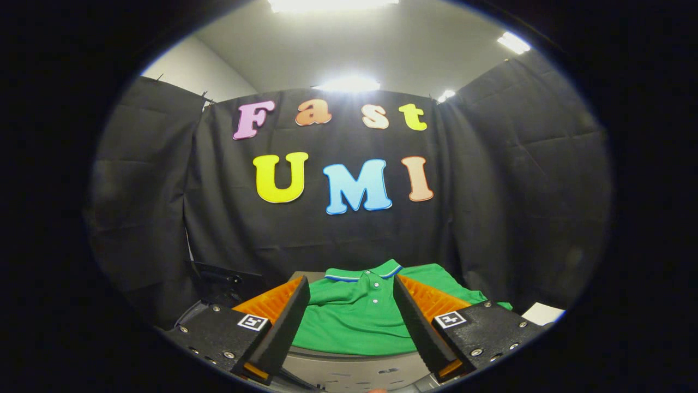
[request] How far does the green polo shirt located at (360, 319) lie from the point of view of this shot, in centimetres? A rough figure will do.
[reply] 21
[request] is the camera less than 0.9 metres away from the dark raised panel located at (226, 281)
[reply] Yes.
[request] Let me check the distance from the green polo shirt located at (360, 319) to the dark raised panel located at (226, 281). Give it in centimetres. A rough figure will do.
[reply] 42
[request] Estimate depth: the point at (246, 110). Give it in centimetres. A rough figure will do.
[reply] 87
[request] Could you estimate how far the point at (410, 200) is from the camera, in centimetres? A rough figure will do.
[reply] 93
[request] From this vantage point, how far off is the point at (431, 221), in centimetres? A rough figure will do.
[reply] 92
